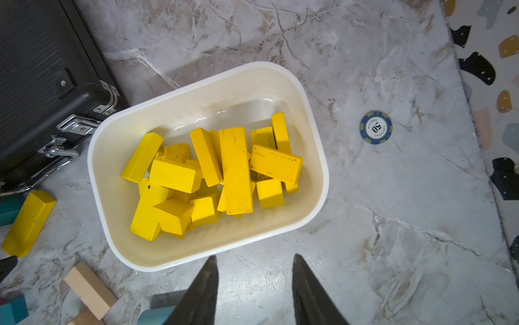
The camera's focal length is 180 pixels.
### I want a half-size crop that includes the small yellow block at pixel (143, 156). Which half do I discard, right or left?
right

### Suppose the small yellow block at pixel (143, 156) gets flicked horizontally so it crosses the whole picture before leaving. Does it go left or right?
right

